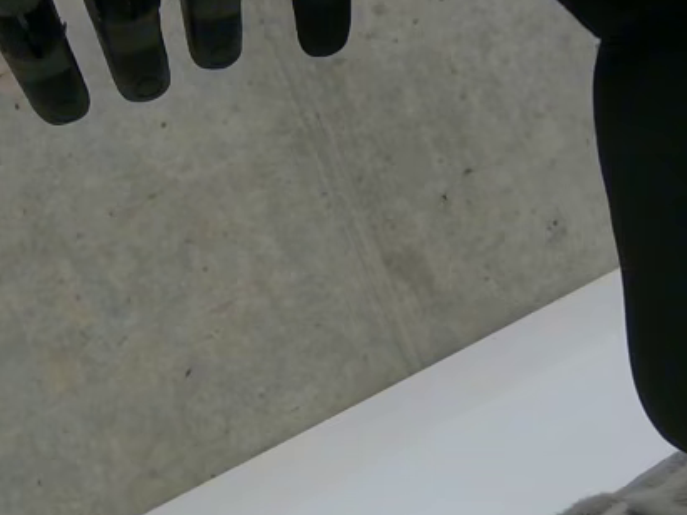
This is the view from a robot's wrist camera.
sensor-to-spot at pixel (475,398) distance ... 51.9 cm
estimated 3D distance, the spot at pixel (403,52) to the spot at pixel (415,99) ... 4.9 cm
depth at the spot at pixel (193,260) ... 61.2 cm
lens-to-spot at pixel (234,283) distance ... 62.2 cm
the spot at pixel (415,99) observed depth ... 68.7 cm
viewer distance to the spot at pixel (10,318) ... 56.5 cm
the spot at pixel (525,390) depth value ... 48.9 cm
